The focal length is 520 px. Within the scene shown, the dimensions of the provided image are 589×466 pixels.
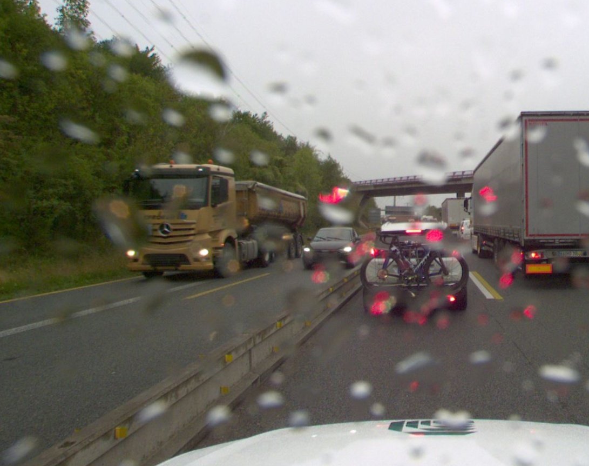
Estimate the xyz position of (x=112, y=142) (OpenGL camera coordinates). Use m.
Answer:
(-8.65, 4.55, -29.76)

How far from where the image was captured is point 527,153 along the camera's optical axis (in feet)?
35.0

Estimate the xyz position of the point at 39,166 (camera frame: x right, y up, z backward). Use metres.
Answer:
(-8.41, 2.33, -21.12)

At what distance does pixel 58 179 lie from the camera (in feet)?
67.7

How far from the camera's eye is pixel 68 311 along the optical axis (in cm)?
1081

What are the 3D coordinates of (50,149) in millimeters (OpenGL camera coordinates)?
(-8472, 3077, -22124)

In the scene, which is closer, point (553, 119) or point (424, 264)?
point (424, 264)

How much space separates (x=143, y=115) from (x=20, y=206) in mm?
14657

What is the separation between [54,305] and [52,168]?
9774mm

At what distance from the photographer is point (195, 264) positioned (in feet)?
53.8

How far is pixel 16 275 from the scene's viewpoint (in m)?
15.6

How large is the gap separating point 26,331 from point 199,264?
748cm

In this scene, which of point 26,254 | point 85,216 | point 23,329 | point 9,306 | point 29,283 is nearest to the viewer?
point 23,329

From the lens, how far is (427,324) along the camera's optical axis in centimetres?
765

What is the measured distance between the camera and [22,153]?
20.6m

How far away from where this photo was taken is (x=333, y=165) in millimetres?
77011

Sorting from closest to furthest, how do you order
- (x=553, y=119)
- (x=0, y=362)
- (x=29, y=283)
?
(x=0, y=362) < (x=553, y=119) < (x=29, y=283)

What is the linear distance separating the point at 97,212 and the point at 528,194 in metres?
17.0

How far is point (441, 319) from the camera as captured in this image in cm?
767

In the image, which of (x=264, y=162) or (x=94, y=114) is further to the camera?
(x=264, y=162)

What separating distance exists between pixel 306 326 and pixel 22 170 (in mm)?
16404

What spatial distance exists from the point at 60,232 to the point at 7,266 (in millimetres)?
4107

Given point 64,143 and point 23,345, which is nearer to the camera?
point 23,345
